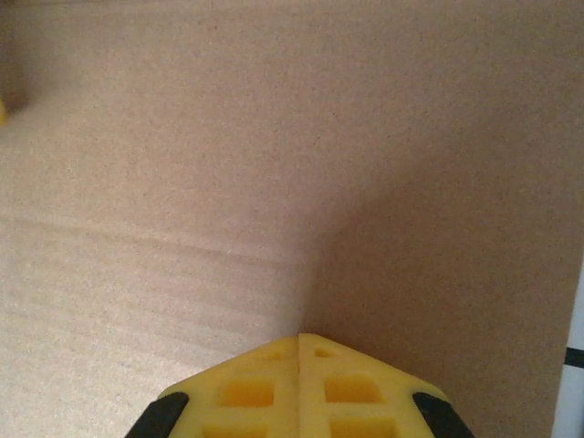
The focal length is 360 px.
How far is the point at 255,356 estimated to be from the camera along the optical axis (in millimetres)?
78

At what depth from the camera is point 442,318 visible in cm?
8.5

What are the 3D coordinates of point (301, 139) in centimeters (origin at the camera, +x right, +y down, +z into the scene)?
(0.3, -2.2, 9.3)

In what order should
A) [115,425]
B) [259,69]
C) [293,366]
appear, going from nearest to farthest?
[293,366], [259,69], [115,425]

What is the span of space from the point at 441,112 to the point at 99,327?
0.121m

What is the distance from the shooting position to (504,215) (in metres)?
0.080

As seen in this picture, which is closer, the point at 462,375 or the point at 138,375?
the point at 462,375

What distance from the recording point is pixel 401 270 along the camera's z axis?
88 millimetres

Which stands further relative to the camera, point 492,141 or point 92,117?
point 92,117

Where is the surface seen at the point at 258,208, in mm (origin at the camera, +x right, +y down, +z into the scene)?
(-9, -4, 98)

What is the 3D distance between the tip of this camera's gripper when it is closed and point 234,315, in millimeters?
22

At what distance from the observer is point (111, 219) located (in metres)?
0.114

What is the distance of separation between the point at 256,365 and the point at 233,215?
0.138 feet

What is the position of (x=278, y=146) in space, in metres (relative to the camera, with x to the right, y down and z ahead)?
(-0.003, -0.020, 0.095)

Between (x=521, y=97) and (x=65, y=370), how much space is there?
0.158 metres

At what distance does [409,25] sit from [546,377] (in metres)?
0.086

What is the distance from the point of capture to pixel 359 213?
9.0 centimetres

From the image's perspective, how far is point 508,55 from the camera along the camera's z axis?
0.077 metres

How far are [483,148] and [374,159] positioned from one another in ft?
0.079

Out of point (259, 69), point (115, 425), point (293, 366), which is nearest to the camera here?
point (293, 366)

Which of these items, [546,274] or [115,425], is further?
[115,425]

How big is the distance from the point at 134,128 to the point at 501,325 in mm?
112

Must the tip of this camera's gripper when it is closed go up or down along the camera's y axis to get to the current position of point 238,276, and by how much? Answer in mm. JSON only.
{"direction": "up", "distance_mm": 19}

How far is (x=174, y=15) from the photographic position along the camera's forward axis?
10.2cm

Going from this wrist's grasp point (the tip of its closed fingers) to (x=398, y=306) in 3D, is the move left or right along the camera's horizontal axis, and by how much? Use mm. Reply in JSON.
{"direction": "right", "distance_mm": 24}

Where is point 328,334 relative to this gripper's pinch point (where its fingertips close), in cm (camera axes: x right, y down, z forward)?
(0.8, -0.5, 0.1)

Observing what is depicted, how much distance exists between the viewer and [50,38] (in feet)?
0.383
